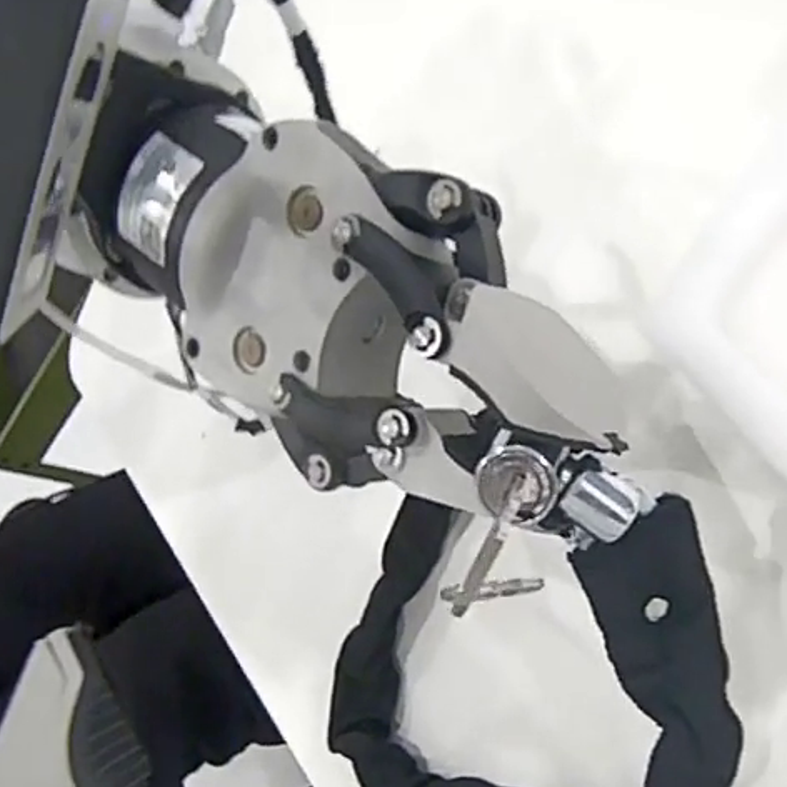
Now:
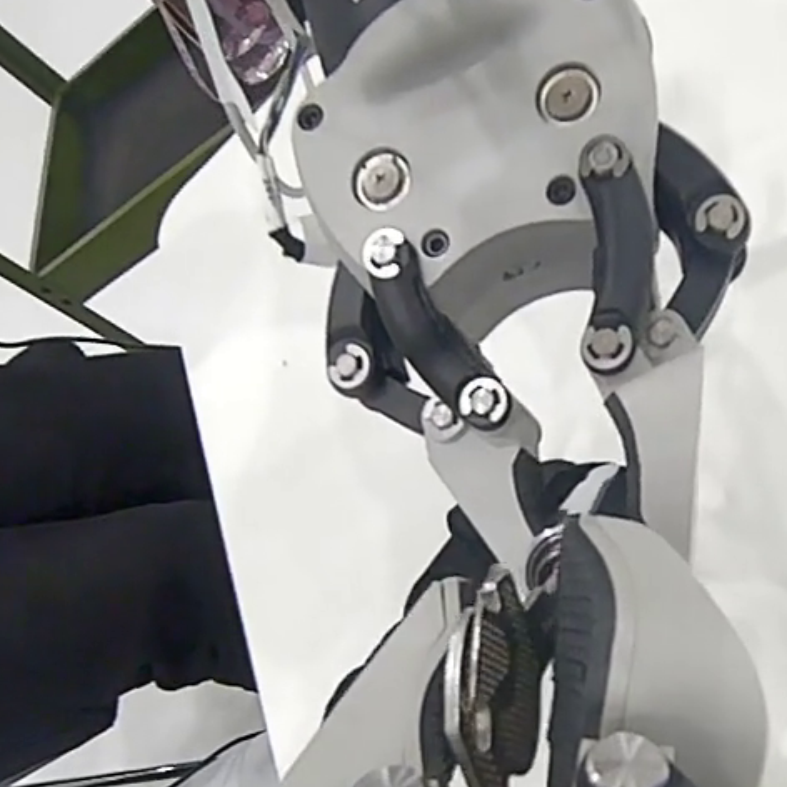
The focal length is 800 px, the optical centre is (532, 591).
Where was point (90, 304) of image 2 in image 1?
[45, 459]
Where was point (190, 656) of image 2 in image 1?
[227, 726]
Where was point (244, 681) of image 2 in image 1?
[275, 736]
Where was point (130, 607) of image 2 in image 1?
[161, 703]
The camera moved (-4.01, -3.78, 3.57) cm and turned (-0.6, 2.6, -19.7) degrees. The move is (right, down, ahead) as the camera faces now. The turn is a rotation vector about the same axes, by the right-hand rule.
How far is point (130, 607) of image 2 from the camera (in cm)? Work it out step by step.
In image 1: (161, 703)
Lens distortion: small
Without the rotation = (161, 703) rotated by (0.6, -2.6, 19.7) degrees = (102, 556)
Disparity in y = 556 - 607 = -51 px
Pixels from centre = 556 - 591 = -35 px
Depth = (focal length * move down - pixels from centre * move ahead) / disparity = (800 * (-3.78) - (-35) * 3.57) / (-51) = (-3024 - (-124.95)) / (-51) = -2899.05 / (-51) = 56.8 cm
